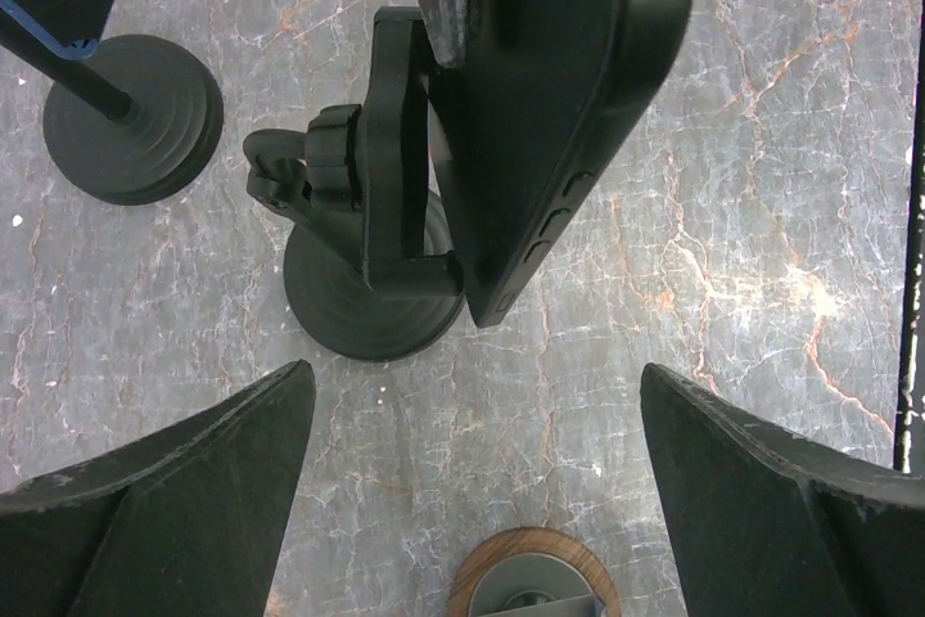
1. I need the approach-axis distance from the fingertips to the stand at pixel (131, 134).
The approach depth from the fingertips to the stand at pixel (131, 134) is about 22.4 centimetres.
2. How far must I translate sideways so my jaws align with the stand at pixel (131, 134)?
Measured left/right from the fingertips, the stand at pixel (131, 134) sits 21.8 centimetres left.
